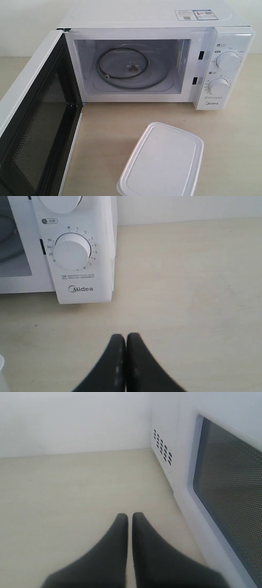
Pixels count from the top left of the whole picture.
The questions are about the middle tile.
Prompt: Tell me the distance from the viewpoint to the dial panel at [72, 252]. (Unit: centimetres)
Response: About 32.5 cm.

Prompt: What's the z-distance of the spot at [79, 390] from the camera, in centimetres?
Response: Estimated at 7.4 cm.

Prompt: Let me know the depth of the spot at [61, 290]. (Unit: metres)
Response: The depth is 0.383 m.

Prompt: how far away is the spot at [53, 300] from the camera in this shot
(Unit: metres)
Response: 0.435 m.

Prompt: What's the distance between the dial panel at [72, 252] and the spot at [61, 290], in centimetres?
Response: approx 8.1 cm

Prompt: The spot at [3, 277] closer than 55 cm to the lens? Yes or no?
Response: yes

